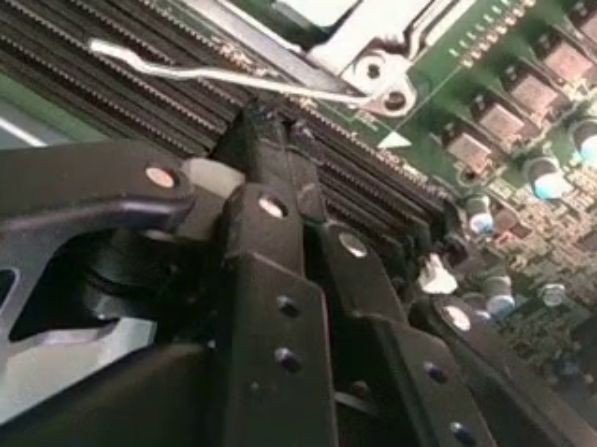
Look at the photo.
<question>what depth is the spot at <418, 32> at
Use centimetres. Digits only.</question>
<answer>17.5</answer>
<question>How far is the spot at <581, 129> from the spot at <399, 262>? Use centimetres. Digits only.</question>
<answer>6.0</answer>
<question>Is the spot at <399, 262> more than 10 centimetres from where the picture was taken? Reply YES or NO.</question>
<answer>YES</answer>
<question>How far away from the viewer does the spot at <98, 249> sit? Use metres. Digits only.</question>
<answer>0.104</answer>
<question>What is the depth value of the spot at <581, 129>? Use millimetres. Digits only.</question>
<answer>192</answer>
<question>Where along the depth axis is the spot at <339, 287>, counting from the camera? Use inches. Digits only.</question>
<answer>4.4</answer>
